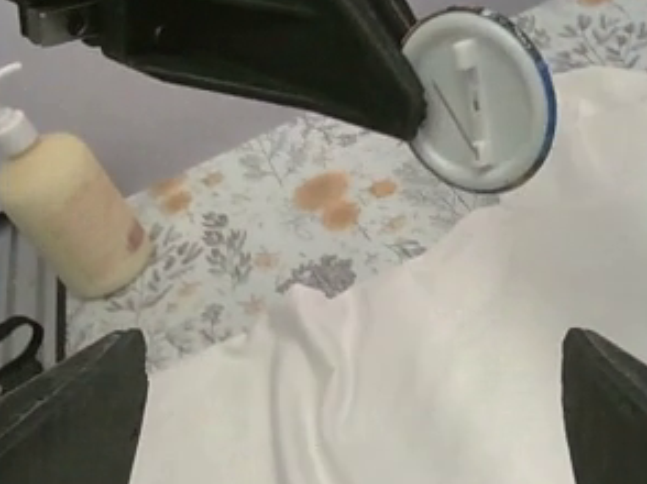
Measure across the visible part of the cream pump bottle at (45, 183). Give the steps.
True size ≈ 7.6 cm
Edge pixels: (4, 212), (91, 151)
Apparent size = √((91 − 4)² + (212 − 151)²) = 106 px
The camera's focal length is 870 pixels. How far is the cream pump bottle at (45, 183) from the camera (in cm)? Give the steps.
Depth = focal length × true size ÷ apparent size = 870 × 7.6 ÷ 106 = 62.4 cm
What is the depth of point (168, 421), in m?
0.561
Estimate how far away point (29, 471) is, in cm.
9.8
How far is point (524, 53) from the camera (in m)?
0.184
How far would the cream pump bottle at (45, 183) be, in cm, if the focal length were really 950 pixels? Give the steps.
Depth = focal length × true size ÷ apparent size = 950 × 7.6 ÷ 106 = 68.1 cm
